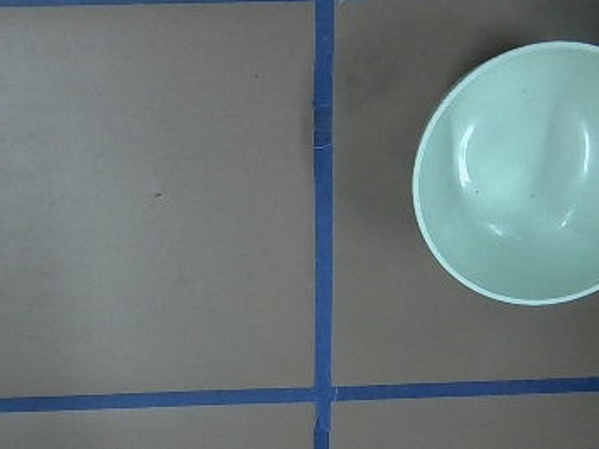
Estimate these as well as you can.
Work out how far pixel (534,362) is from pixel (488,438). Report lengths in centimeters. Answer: About 5.8 cm apart.
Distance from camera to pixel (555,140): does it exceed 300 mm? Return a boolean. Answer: true
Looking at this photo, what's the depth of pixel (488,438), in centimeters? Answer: Its depth is about 50.5 cm.
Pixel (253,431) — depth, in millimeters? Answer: Depth: 494 mm.
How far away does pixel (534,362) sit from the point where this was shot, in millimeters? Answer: Roughly 490 mm from the viewpoint.
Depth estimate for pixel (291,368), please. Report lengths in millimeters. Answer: 481 mm from the camera.
